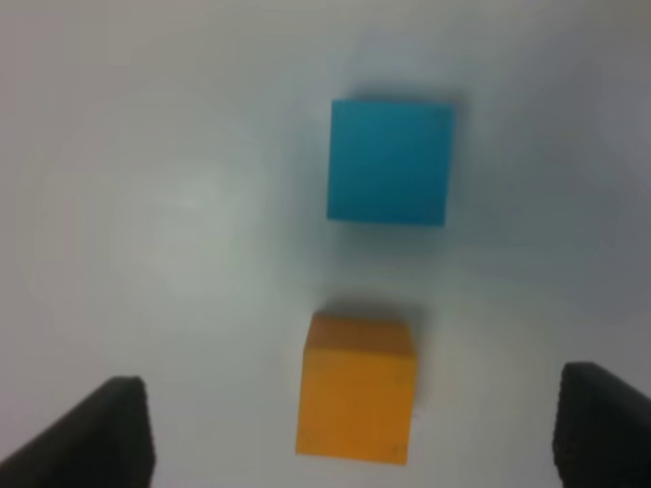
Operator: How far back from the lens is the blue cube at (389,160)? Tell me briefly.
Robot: 19.4 centimeters, roughly.
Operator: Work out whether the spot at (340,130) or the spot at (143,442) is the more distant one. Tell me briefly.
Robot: It's the spot at (340,130).
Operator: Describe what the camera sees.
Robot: A blue block and an orange block sit apart on a plain, pale surface, with the blue one higher in the view. The dark, blurry tips of the gripper show at the lower left and lower right corners.
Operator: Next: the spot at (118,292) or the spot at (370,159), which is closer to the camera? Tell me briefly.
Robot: The spot at (370,159), by the look of it.
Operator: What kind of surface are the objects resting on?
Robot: A plain, pale grey surface
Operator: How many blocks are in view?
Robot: There are two blocks.
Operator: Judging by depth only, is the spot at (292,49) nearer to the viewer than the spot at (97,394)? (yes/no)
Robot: no
